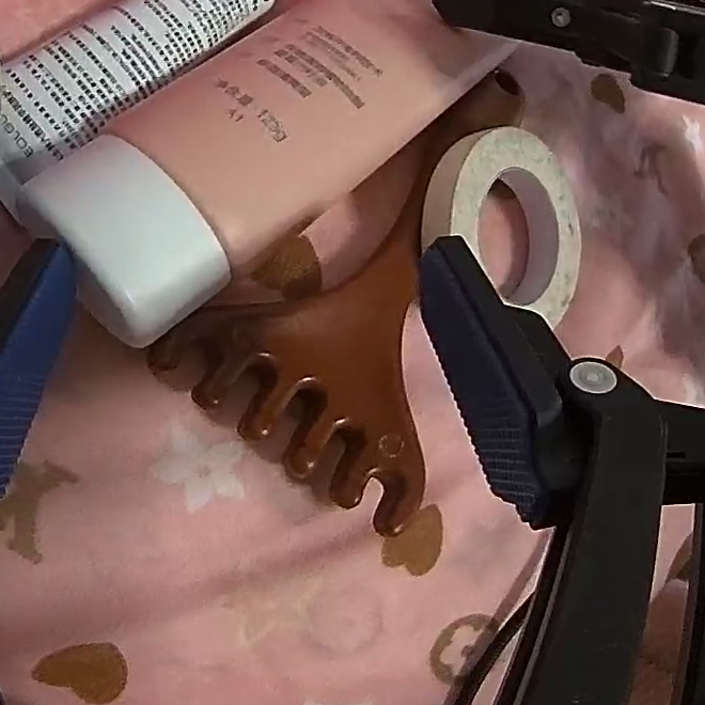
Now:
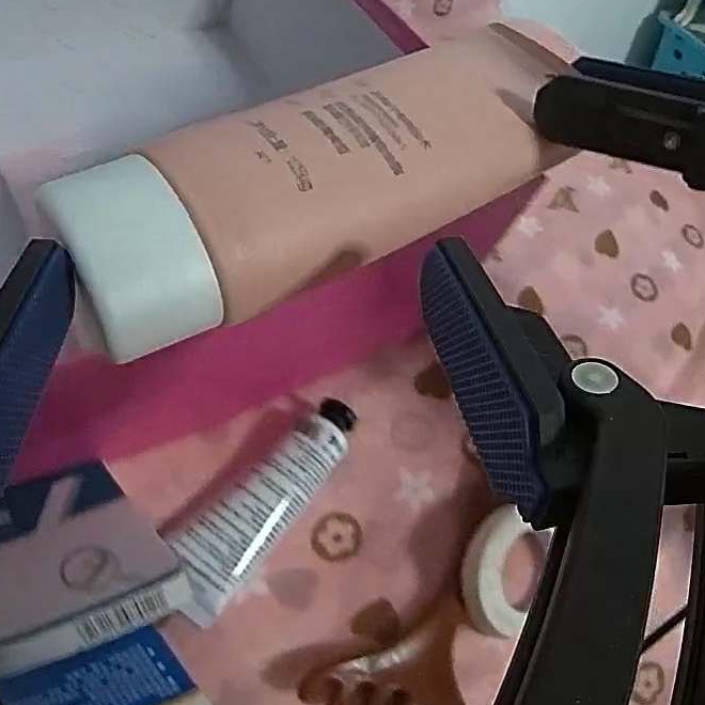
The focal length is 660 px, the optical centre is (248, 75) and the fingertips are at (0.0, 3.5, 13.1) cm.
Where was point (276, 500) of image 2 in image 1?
[162, 31]
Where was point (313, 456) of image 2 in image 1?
out of view
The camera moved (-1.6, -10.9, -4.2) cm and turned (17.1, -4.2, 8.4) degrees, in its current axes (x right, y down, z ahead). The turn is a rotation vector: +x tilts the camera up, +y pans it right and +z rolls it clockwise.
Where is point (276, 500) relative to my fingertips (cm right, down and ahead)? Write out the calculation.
In image 1: (162, 31)
Lens distortion: too large to triangulate
Depth: about 19.5 cm
Right of the camera: about 0.9 cm
Down from the camera: about 14.7 cm
Offset = (right, down, depth) - fingertips = (0.9, 14.7, 19.5) - (0.0, 3.5, 13.1) = (0.9, 11.2, 6.4) cm
Would the fingertips close on that exact spot? no
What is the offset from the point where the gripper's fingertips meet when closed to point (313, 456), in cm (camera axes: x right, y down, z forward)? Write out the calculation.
In image 1: out of view, so can't triangulate
Depth: about 20.7 cm
Right of the camera: about 2.3 cm
Down from the camera: about 13.6 cm
Offset = (right, down, depth) - fingertips = (2.3, 13.6, 20.7) - (0.0, 3.5, 13.1) = (2.3, 10.1, 7.6) cm
Would the fingertips close on that exact spot? no
